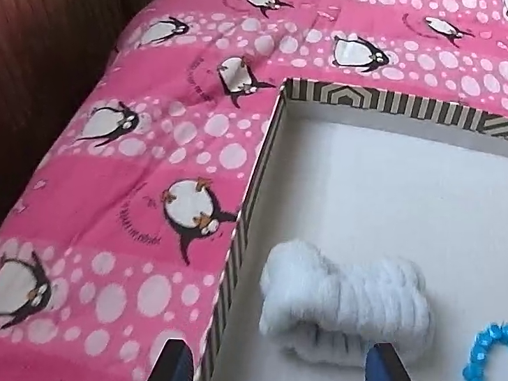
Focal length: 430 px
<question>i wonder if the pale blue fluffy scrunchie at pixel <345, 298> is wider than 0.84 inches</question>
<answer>Yep.</answer>
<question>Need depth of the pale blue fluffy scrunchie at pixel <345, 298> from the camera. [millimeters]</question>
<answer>~176 millimeters.</answer>
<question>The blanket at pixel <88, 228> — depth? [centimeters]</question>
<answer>~24.6 centimeters.</answer>
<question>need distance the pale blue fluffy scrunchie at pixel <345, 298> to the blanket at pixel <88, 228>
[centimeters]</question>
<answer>~16.3 centimeters.</answer>
